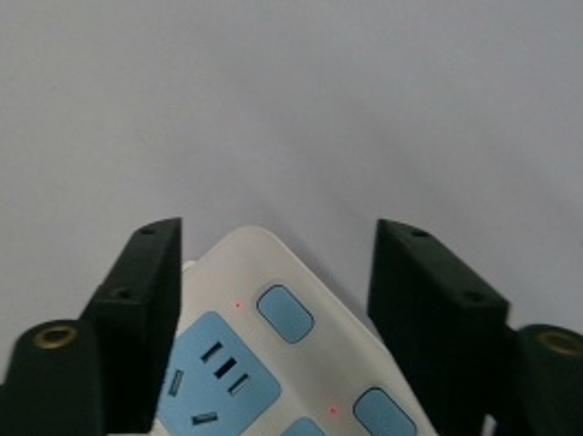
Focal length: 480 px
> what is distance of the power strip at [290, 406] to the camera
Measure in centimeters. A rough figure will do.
14
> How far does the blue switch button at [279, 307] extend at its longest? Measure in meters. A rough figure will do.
0.02
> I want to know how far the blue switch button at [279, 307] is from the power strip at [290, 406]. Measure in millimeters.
29
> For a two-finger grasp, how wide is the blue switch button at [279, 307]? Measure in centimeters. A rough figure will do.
1
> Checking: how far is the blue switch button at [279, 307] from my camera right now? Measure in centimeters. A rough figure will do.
15
